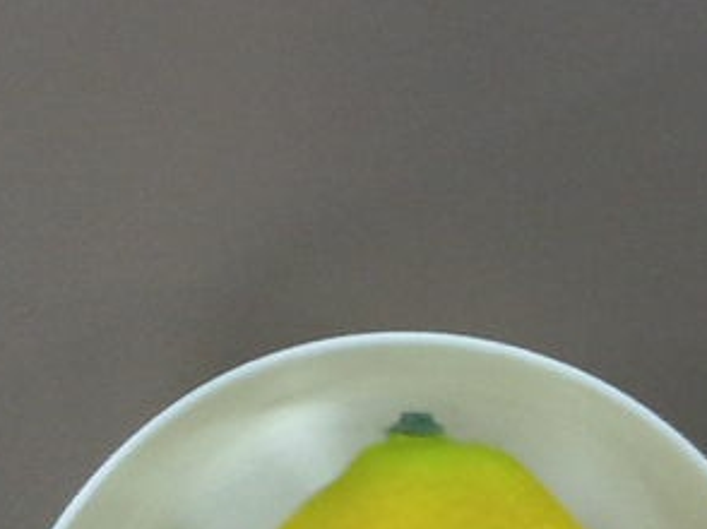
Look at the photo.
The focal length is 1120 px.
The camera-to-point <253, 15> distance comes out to 0.211 m.
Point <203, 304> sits 0.208 m from the camera.
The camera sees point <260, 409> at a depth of 0.196 m.
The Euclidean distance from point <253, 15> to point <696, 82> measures 0.086 m.
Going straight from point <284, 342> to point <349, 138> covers 0.040 m.
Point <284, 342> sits 0.208 m from the camera.
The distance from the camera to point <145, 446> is 0.188 m.
